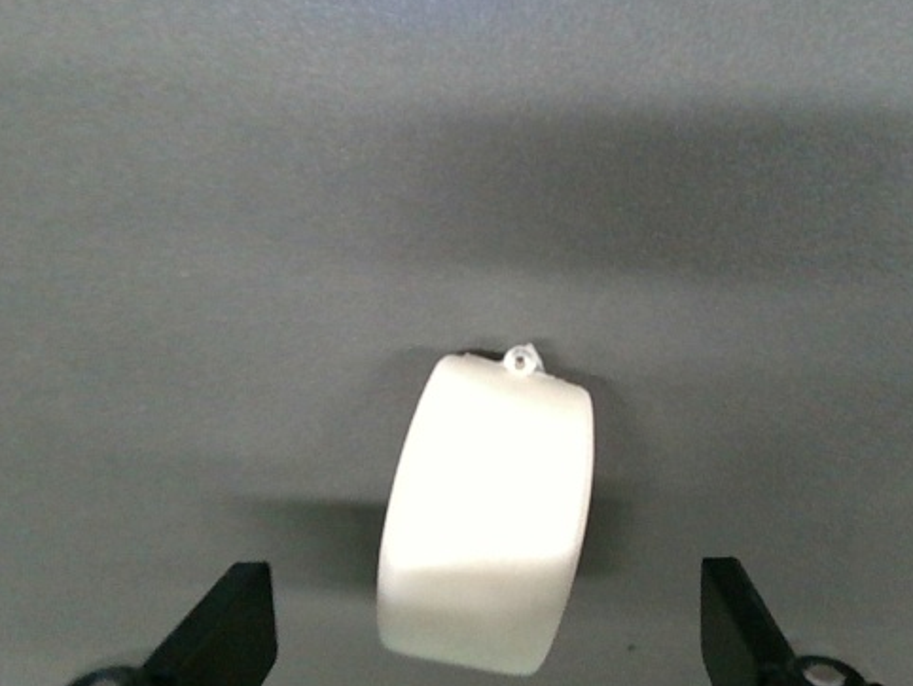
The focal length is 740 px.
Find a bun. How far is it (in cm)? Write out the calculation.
Position in the image: (485, 512)
Edges: (456, 664), (523, 345)
Apparent size = √((523 − 456)² + (664 − 345)²) = 326 px
Real size ≈ 6.5 cm
Depth = focal length × real size / apparent size = 740 × 6.5 / 326 = 14.8 cm
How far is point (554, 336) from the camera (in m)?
0.155
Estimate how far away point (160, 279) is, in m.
0.151
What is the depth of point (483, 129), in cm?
13.8
